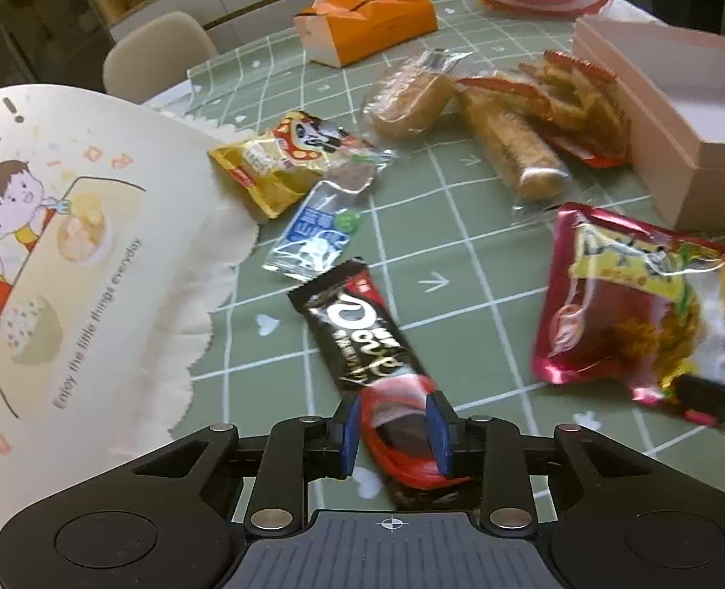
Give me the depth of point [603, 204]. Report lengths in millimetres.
218mm
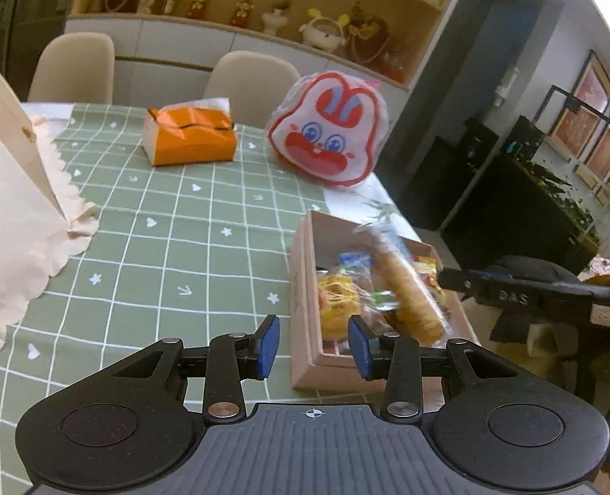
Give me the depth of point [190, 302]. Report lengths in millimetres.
294mm
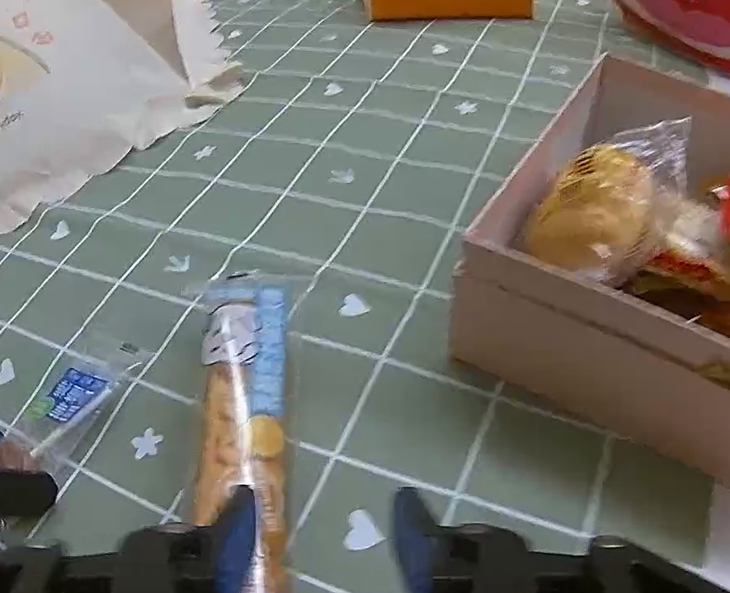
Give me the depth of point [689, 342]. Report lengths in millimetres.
184mm
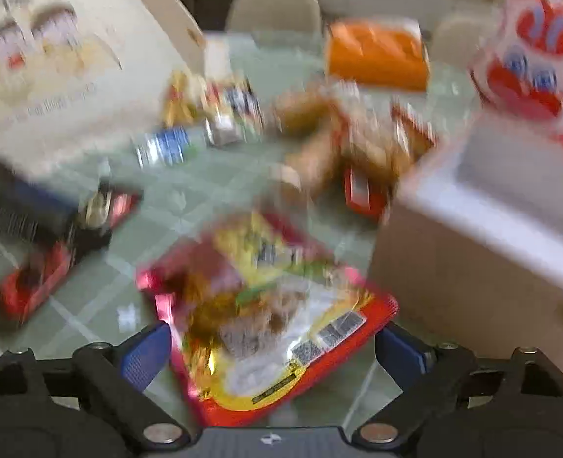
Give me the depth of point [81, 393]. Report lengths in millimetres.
75mm
